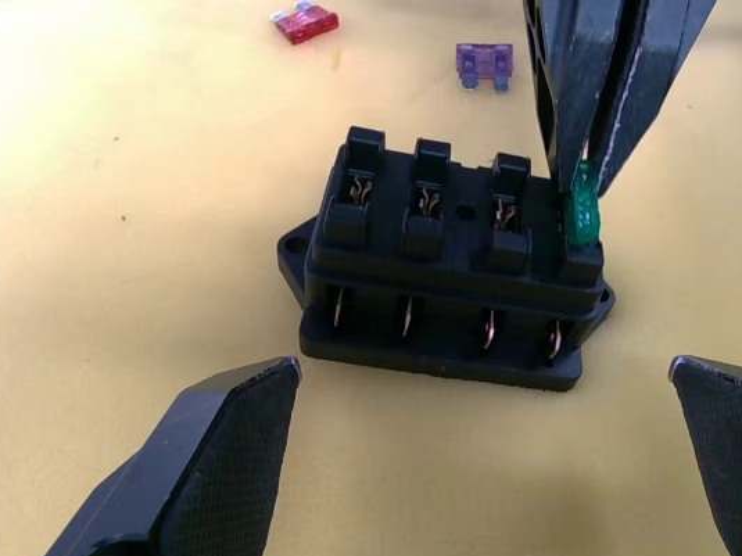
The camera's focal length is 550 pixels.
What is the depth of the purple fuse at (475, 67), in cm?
16.7
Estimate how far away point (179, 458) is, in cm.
6.4
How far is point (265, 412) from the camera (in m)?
0.09
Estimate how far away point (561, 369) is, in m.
0.12
